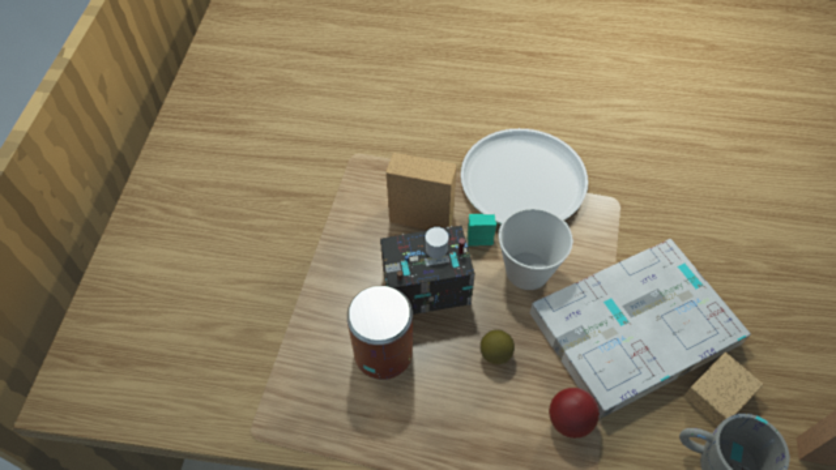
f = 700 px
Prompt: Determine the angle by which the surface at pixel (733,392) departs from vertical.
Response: roughly 90 degrees

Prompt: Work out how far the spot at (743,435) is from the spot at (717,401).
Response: roughly 4.5 centimetres

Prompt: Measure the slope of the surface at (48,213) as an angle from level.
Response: roughly 90 degrees

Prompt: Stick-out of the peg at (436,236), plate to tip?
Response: roughly 2.8 centimetres

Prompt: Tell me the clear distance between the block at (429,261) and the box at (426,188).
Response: roughly 4.0 centimetres

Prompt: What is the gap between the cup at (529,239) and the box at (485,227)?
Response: roughly 2.0 centimetres

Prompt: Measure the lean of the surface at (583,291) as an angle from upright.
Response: roughly 90 degrees

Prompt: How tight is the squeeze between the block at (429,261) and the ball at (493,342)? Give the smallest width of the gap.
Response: roughly 5.4 centimetres

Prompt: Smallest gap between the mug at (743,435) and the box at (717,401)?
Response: roughly 0.7 centimetres

